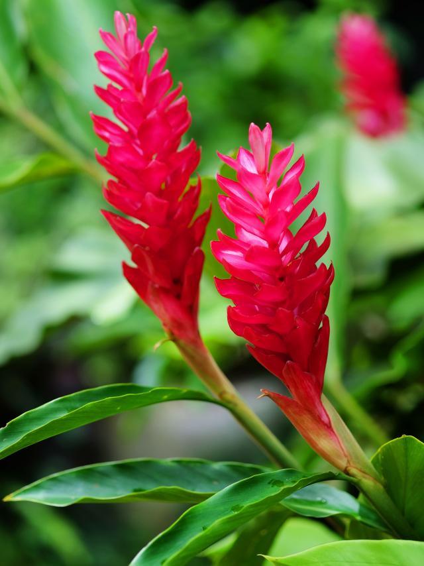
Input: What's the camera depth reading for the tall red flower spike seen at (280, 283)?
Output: Approx. 57.5 cm
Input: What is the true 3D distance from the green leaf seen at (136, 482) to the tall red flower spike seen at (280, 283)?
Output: Approx. 16.7 cm
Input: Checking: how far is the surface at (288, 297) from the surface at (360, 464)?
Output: Approx. 10.4 cm
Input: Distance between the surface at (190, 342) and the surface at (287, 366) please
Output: Approx. 8.1 cm
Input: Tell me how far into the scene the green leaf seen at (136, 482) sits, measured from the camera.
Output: Approx. 66.1 cm
